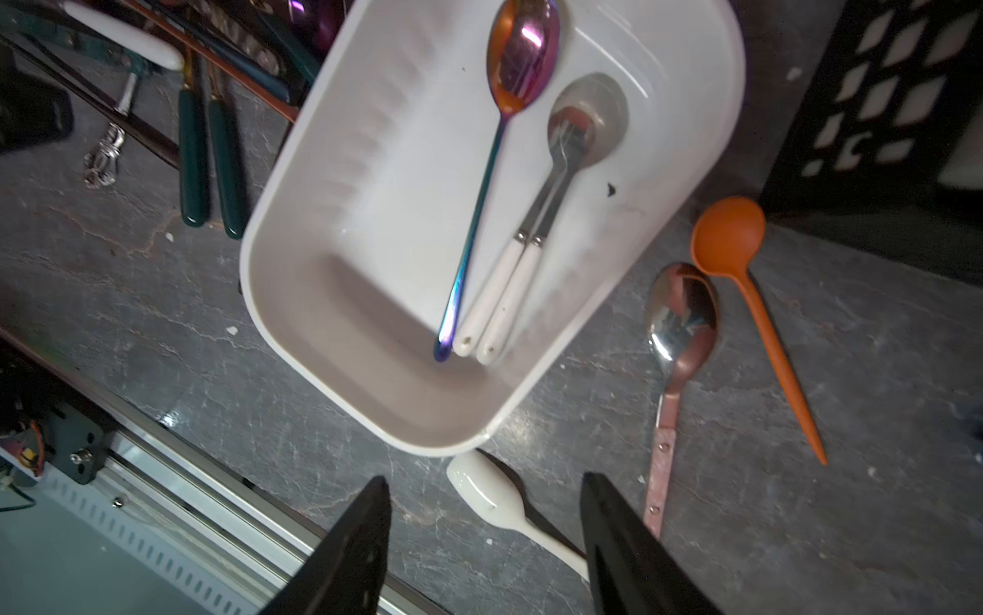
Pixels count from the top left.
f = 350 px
Which side would I find the iridescent spoon at x=525, y=58 on relative to my fingers, left or right?
right
Which side would I find the orange spoon at x=745, y=277 on relative to my fingers, left or right?
right
Which side would I find the pink handle at x=662, y=470 on relative to my fingers, left or right?
right
